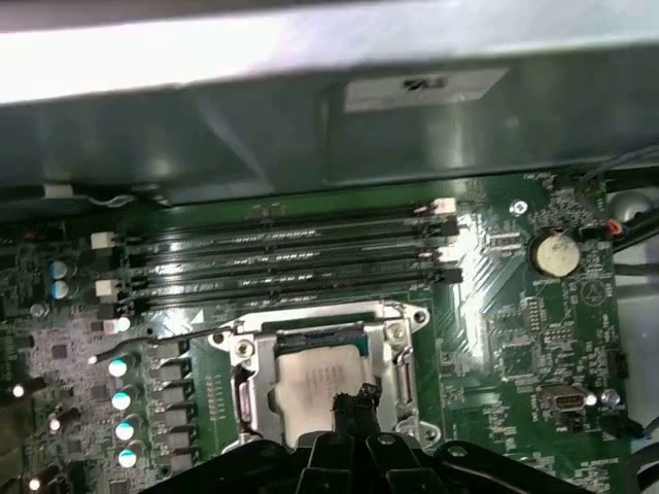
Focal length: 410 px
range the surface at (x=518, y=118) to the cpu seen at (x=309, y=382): 13 cm
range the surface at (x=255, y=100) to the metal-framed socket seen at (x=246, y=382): 14 cm
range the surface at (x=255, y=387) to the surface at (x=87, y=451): 9 cm
